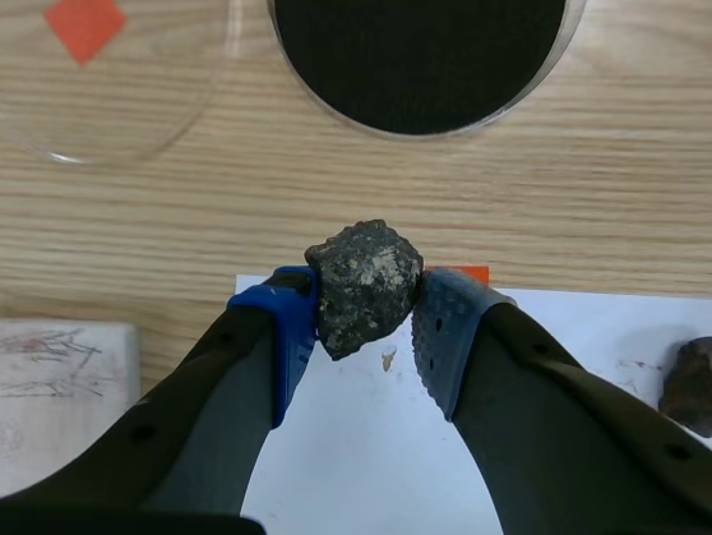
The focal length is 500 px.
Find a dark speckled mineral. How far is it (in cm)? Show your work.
Location: (370, 268)
Endpoints: (319, 306), (418, 254)
Span in the image = sqrt((418 - 319)**2 + (306 - 254)**2) = 112 px
Real span ~ 2.9 cm
Depth = focal length * real span / span in the image = 500 * 2.9 / 112 = 12.9 cm
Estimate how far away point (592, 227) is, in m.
0.157
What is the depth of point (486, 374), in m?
0.108
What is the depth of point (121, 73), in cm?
15.6
